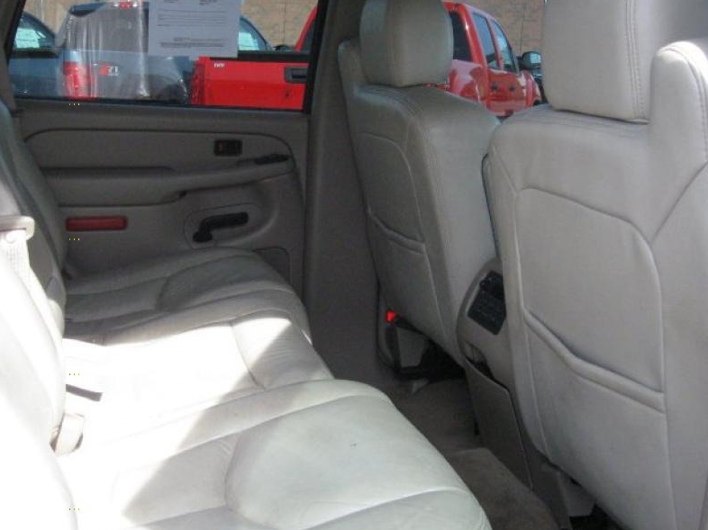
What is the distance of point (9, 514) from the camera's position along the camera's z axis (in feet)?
3.64

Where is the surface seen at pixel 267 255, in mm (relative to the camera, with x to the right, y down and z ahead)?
(-265, -30, 2972)

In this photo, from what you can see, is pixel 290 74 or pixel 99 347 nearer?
pixel 99 347

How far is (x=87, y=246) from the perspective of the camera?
2.83 metres

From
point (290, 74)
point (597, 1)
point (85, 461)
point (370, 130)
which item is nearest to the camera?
point (597, 1)

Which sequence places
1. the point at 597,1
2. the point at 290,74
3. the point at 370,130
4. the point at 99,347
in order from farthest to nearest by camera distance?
1. the point at 290,74
2. the point at 370,130
3. the point at 99,347
4. the point at 597,1

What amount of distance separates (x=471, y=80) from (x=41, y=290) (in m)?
1.86

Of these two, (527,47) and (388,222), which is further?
(527,47)

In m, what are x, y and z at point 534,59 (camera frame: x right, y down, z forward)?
(0.53, -0.61, 2.88)

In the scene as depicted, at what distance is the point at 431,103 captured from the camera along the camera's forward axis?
7.11 ft

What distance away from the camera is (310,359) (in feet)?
6.34

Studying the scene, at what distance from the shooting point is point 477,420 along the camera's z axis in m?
2.35

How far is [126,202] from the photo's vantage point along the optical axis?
2840 millimetres

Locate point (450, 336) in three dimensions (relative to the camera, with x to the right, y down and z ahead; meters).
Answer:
(0.23, 0.17, 2.29)

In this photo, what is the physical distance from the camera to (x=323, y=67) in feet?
9.20

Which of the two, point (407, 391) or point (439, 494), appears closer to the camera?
point (439, 494)

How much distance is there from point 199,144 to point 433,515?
1843 mm

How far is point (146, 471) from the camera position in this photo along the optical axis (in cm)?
156

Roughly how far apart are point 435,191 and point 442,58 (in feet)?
1.14

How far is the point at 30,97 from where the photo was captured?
9.22ft

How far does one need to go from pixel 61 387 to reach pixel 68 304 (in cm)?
89

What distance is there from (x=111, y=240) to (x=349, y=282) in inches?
28.0

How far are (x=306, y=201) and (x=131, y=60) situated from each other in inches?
25.5
